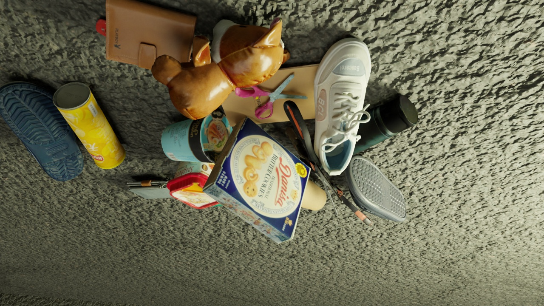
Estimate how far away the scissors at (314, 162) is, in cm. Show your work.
Edge pixels: (284, 102), (337, 211)
Real size across the line of sight ≈ 22.3 cm
Apparent size = √((337 - 284)² + (211 - 102)²) = 121 px
Focal length ≈ 390 px
Distance from the camera = focal length · real size / apparent size = 390 · 22.3 / 121 = 71.9 cm
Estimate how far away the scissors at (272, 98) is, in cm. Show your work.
Edge pixels: (243, 97), (292, 73)
Real size across the line of sight ≈ 10.0 cm
Apparent size = √((292 - 243)² + (97 - 73)²) = 55 px
Distance from the camera = focal length · real size / apparent size = 390 · 10.0 / 55 = 70.9 cm
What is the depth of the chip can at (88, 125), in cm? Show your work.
Edge pixels: (63, 84), (119, 164)
Real size across the line of sight ≈ 20.4 cm
Apparent size = √((119 - 63)² + (164 - 84)²) = 98 px
Distance from the camera = focal length · real size / apparent size = 390 · 20.4 / 98 = 81.2 cm
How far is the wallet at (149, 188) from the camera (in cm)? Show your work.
Edge pixels: (128, 189), (168, 189)
Real size across the line of sight ≈ 10.8 cm
Apparent size = 168 - 128 = 40 px
Distance from the camera = focal length · real size / apparent size = 390 · 10.8 / 40 = 105.3 cm
